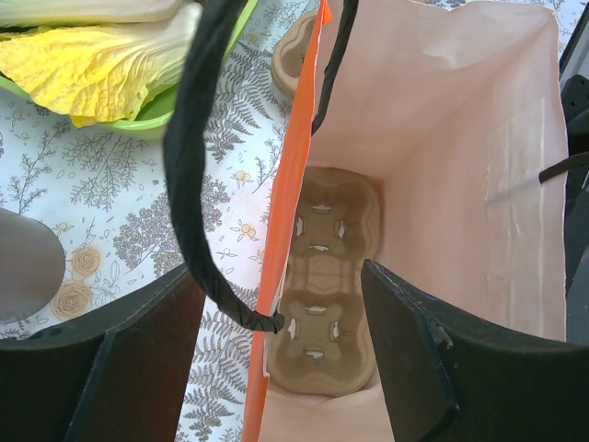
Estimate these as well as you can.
Order the spot at pixel (x=406, y=349) and the spot at pixel (x=366, y=243) by distance to the camera: which is closest? Format: JSON
=> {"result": "spot at pixel (x=406, y=349)"}
Not the pixel distance, the real one: how far is the spot at pixel (x=343, y=325) from the spot at pixel (x=306, y=347)? (Unit: inches) Format: JSON
=> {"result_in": 1.7}
Along the viewing direction, how far away is the spot at pixel (x=269, y=94)? (Unit: inches) Format: JSON
=> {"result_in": 16.9}
Which one is farther, camera-wise: the spot at pixel (x=479, y=58) or the spot at pixel (x=378, y=354)? Format: JSON
=> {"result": "spot at pixel (x=479, y=58)"}
How far does the spot at pixel (x=343, y=325) lie from the point of view of this shot? (Unit: inches) Format: JSON
=> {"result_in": 14.3}
Is distance camera to the spot at pixel (x=306, y=347) smaller than 31 inches? Format: JSON
=> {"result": true}
